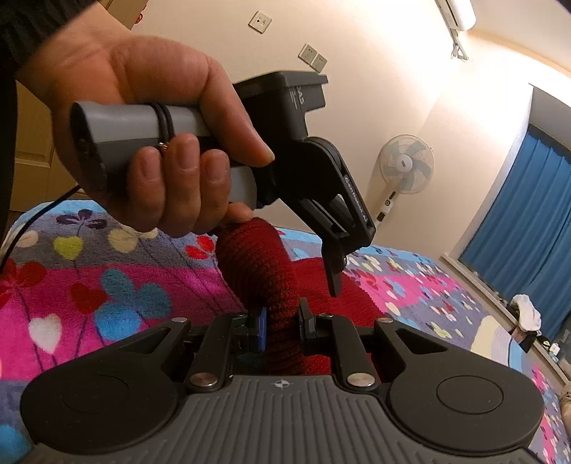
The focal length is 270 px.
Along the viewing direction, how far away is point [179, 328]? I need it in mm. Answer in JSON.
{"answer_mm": 82}
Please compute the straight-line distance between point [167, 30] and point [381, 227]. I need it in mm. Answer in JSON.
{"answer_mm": 2005}
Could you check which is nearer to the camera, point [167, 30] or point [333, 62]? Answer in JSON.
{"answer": "point [167, 30]"}
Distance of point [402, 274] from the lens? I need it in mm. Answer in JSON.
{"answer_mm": 757}
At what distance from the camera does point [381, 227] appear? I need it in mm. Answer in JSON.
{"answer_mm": 2114}
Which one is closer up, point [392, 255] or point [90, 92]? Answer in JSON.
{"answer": "point [90, 92]"}
